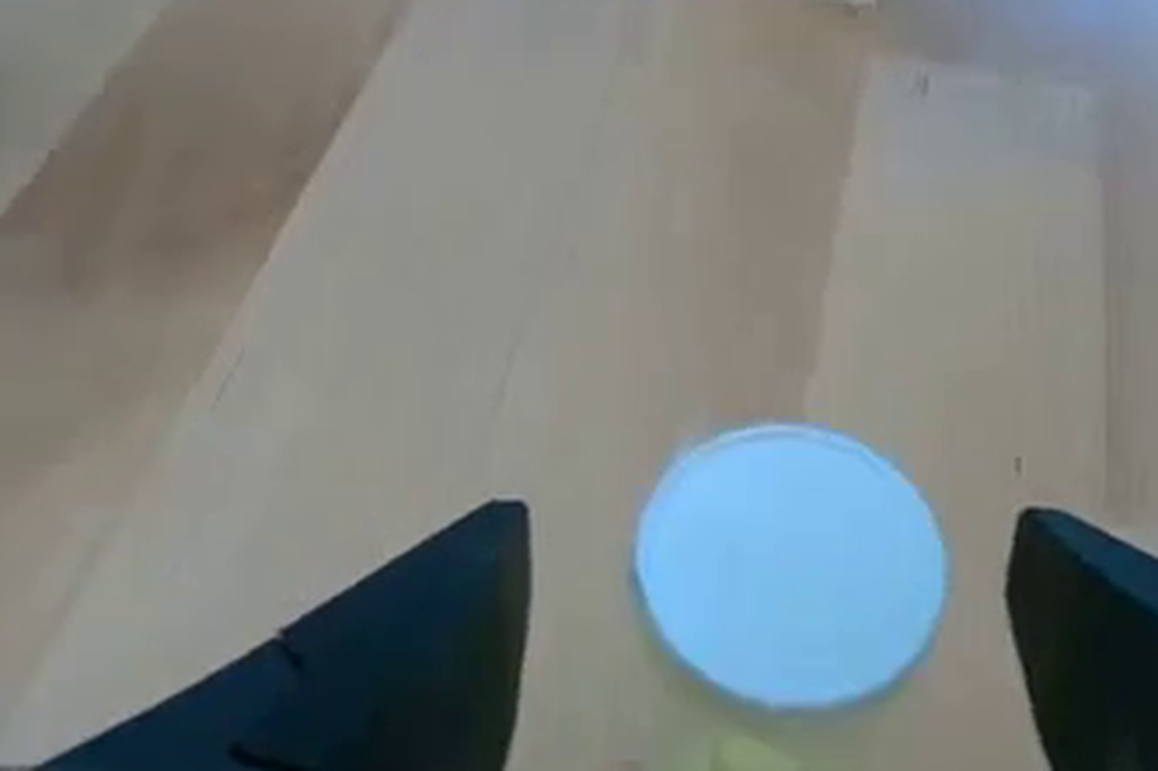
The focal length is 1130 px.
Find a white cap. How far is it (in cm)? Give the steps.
Location: (790, 556)
Endpoints: (636, 568), (946, 568)
Apparent size = 946 - 636 = 310 px
Real size: about 2.6 cm
Depth = focal length * real size / apparent size = 1130 * 2.6 / 310 = 9.5 cm
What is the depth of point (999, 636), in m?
0.155
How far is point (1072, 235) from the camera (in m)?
0.200
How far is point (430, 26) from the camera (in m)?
0.227
